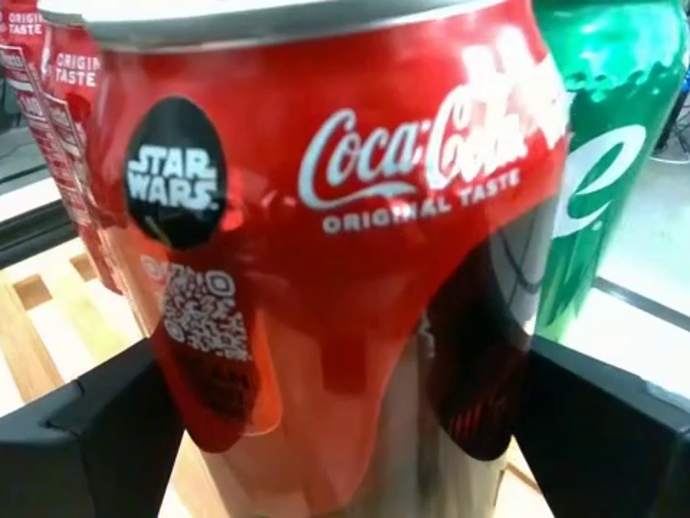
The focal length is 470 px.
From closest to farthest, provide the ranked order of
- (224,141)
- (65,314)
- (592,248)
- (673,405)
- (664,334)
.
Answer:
(224,141), (673,405), (592,248), (65,314), (664,334)

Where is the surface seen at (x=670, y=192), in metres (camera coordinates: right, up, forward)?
(1.460, 0.301, 2.188)

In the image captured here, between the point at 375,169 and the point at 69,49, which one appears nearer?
the point at 375,169

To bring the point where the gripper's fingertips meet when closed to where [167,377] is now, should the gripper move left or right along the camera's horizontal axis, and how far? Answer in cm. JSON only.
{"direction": "left", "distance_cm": 3.3}

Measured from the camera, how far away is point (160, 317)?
64 millimetres

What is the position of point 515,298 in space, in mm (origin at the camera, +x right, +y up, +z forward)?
(24, -6, 68)

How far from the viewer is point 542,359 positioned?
88mm

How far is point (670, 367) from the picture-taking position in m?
1.432

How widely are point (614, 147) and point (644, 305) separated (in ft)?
5.939

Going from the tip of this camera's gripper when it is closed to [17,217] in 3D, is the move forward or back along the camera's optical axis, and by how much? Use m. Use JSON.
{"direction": "forward", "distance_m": 0.421}

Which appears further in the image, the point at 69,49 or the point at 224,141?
the point at 69,49

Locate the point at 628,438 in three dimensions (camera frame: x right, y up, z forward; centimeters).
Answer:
(4.0, -2.6, 6.9)

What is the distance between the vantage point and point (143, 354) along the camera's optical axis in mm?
81

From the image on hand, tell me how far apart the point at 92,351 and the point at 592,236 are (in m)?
0.179

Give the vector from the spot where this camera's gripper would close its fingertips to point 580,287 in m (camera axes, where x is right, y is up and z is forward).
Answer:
(0.061, 0.011, 0.020)

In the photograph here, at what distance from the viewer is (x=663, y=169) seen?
2.350m

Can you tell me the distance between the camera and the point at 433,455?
2.86 inches

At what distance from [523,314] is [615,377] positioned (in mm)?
21

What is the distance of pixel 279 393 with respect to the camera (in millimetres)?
62

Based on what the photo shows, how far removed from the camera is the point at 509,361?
0.077 meters

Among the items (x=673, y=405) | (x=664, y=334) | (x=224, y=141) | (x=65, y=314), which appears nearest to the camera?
(x=224, y=141)

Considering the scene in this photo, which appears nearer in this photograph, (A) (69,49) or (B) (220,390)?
(B) (220,390)

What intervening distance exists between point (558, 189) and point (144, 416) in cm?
7.2

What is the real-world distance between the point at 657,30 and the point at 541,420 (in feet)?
0.250

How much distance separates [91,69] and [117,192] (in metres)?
0.050

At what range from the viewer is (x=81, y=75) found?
0.090m

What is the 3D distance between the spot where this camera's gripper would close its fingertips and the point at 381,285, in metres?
0.057
